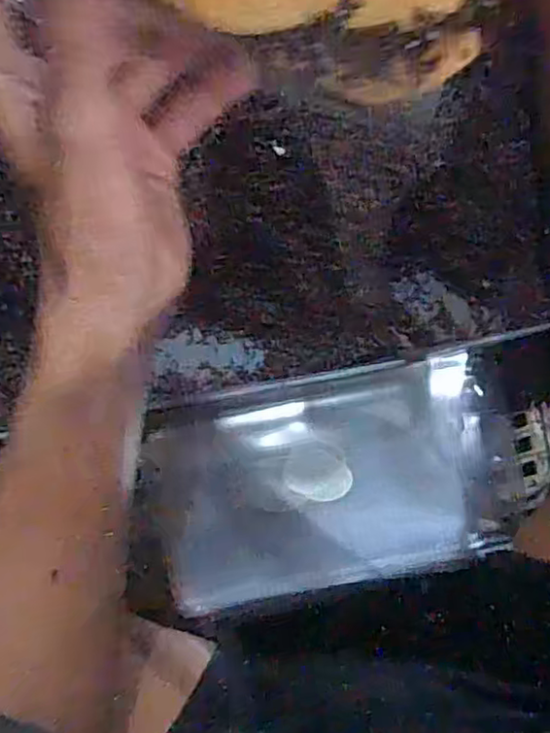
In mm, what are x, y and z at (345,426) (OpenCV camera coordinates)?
(52, 45, 462)

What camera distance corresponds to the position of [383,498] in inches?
17.77

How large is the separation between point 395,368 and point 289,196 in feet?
0.471

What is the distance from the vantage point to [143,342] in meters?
0.267

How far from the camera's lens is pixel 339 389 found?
0.469 metres

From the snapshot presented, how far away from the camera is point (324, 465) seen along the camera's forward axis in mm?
455

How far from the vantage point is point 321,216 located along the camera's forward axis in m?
0.495

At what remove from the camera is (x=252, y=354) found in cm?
50.3

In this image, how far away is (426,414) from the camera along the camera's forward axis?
1.520 ft

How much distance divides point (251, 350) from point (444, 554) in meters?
0.205

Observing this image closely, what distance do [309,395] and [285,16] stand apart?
282mm

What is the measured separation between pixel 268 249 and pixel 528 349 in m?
0.214

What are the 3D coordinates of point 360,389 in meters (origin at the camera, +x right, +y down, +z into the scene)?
(0.064, 0.019, 0.469)

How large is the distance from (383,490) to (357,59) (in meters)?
0.296

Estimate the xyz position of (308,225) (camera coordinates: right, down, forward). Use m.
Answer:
(0.028, -0.099, 0.496)

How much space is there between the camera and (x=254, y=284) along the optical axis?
49.6cm

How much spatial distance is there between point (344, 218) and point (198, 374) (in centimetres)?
15.6

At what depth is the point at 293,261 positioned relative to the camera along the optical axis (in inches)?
19.66
